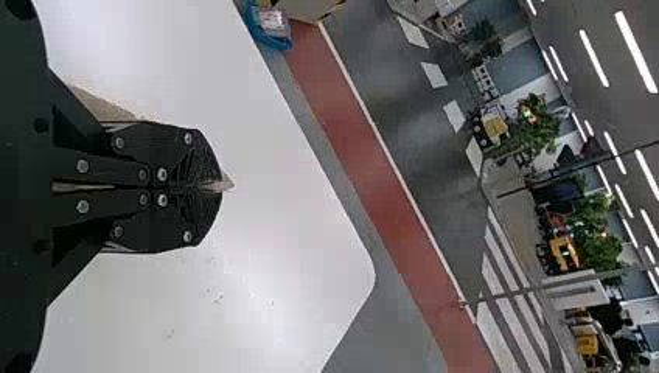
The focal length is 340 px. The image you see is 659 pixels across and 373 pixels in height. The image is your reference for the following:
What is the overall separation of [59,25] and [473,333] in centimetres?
345.1

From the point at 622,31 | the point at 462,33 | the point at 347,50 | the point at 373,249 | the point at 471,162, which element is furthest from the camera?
the point at 462,33

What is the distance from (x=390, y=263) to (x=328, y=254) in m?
1.928

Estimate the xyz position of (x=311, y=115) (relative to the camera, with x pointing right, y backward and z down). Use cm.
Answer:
(-15.2, -222.8, -45.7)

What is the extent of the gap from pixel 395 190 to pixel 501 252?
131.38 inches

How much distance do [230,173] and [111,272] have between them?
16.2 cm

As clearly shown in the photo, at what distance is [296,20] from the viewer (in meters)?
2.628

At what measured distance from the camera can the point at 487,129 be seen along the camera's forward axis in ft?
26.209

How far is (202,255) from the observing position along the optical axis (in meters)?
0.314

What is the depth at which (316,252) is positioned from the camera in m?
0.442

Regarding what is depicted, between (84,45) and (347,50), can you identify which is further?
(347,50)

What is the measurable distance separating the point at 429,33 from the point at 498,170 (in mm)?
4073

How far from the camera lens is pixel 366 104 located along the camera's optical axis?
3.135 metres

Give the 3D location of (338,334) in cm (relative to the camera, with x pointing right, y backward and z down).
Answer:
(0.4, -41.3, 18.4)

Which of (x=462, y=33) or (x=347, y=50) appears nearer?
(x=347, y=50)

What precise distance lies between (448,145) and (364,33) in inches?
90.03

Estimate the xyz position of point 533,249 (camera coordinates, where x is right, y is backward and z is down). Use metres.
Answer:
(4.672, -7.861, 1.512)

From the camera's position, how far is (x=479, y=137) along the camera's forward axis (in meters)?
8.304

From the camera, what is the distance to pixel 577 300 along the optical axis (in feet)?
19.565

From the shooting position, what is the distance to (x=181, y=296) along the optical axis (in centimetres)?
28.4

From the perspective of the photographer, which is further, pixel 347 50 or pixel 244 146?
pixel 347 50

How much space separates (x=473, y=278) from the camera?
3673 mm

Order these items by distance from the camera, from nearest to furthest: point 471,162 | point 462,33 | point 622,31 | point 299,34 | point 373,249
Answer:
point 373,249 → point 299,34 → point 622,31 → point 471,162 → point 462,33
